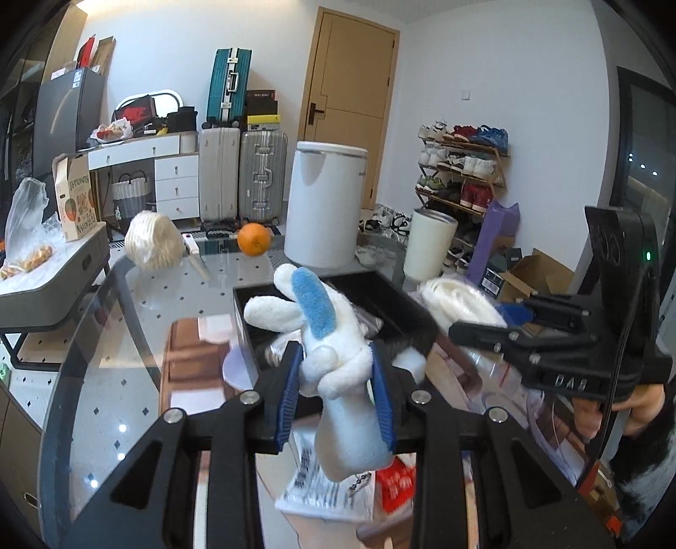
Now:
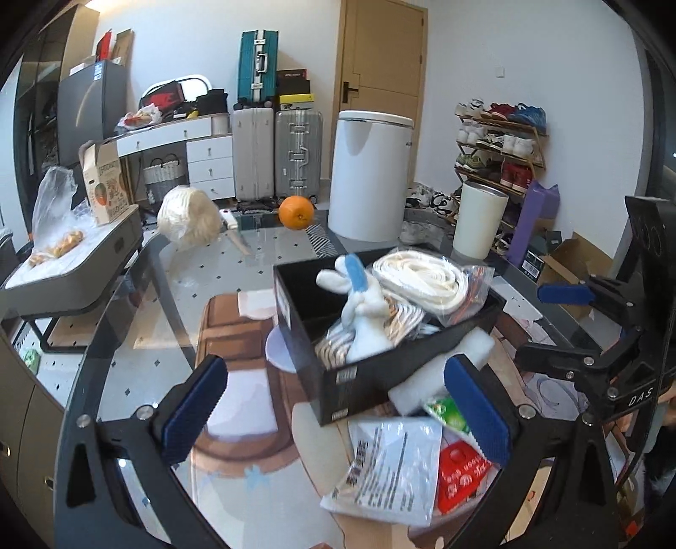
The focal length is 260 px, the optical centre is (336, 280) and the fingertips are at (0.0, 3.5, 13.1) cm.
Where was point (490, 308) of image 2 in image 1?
[424, 328]
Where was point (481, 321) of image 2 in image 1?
[416, 340]
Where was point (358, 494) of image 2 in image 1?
[306, 495]
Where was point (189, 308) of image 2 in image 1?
[153, 329]
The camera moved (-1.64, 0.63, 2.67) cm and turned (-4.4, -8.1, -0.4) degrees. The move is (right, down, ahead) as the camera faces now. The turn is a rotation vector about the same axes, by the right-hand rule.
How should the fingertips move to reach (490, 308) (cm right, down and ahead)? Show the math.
Match in image 1: (424, 328)
Lens distortion: too large to triangulate
Depth by eye: about 18.8 cm
Right of the camera: about 12.7 cm
Down from the camera: about 2.3 cm
From the fingertips = (right, down, depth) - fingertips = (12.7, 2.3, 18.8) - (0.0, 3.5, 13.1) = (12.7, -1.2, 5.7) cm
Between the fingers? no
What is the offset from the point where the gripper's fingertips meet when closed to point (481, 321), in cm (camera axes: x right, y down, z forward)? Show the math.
Match in image 1: (416, 340)
Lens distortion: too large to triangulate
Depth by eye: about 19.0 cm
Right of the camera: about 12.0 cm
Down from the camera: about 3.4 cm
From the fingertips = (right, down, depth) - fingertips = (12.0, 3.4, 19.0) - (0.0, 3.5, 13.1) = (12.0, -0.1, 5.9) cm
Between the fingers? no
